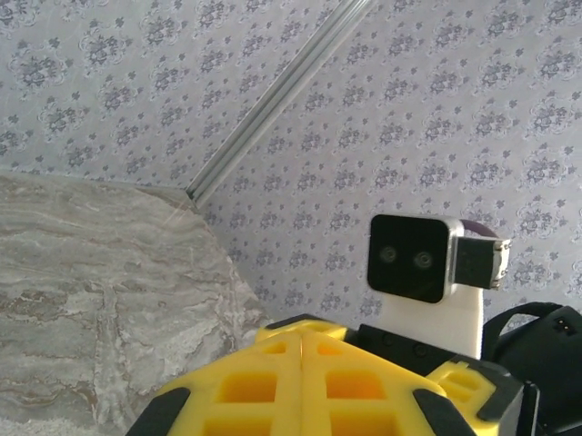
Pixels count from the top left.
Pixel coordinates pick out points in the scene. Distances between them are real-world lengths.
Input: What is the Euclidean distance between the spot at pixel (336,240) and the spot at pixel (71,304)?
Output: 48.6 cm
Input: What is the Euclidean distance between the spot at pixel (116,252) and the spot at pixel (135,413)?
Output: 25.3 cm
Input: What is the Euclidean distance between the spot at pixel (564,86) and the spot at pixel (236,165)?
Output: 65.9 cm
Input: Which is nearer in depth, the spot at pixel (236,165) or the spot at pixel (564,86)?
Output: The spot at pixel (564,86)
